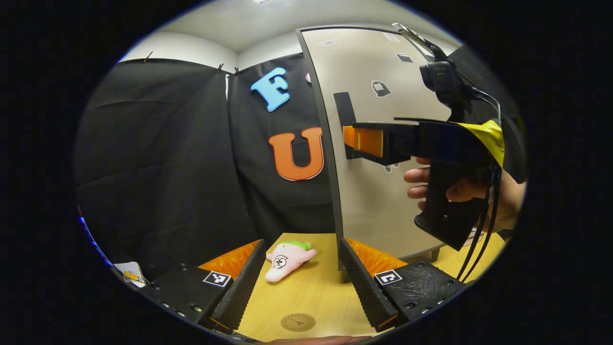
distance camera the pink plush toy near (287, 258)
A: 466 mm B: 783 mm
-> A
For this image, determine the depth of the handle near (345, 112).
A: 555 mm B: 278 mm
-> B
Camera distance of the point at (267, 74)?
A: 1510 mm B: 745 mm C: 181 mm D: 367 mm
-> B
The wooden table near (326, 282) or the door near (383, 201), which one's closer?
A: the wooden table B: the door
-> B
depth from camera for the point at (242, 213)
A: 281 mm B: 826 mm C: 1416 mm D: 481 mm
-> B
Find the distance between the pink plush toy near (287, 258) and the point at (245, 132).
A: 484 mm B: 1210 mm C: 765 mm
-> C
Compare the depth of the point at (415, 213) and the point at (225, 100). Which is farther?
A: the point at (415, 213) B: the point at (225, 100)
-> B
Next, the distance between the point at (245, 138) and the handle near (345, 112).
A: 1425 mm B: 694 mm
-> B
